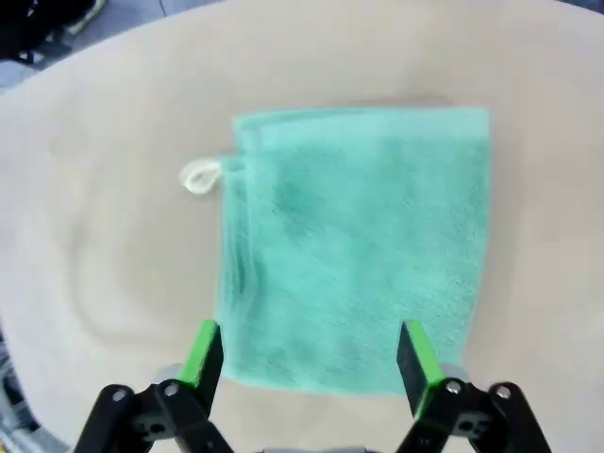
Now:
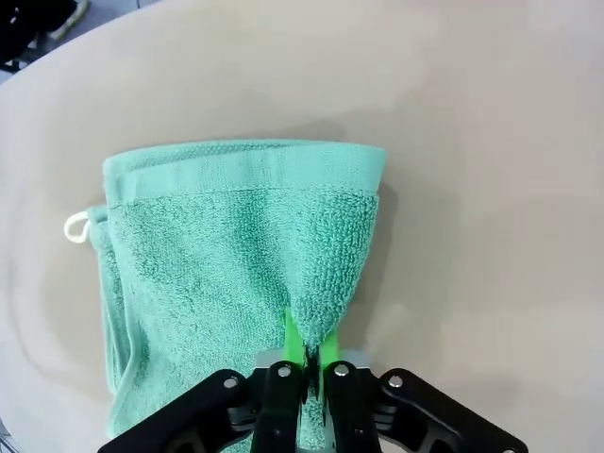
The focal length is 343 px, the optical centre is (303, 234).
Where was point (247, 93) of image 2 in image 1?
[377, 65]
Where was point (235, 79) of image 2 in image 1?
[366, 54]
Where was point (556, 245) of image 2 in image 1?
[592, 184]
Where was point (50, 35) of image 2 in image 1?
[68, 30]
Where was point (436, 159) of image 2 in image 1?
[514, 120]
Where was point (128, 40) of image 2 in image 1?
[254, 13]
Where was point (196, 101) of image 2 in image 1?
[331, 68]
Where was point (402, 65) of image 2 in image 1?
[489, 55]
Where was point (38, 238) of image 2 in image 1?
[130, 194]
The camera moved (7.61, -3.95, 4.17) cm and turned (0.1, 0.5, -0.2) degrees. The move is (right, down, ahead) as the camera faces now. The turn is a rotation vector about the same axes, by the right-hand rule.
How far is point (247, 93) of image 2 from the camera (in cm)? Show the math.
In image 1: (377, 65)
Lens distortion: too large to triangulate
Depth ≈ 16.4 cm
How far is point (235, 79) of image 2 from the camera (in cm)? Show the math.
In image 1: (366, 54)
Lens distortion: too large to triangulate
Depth ≈ 16.5 cm
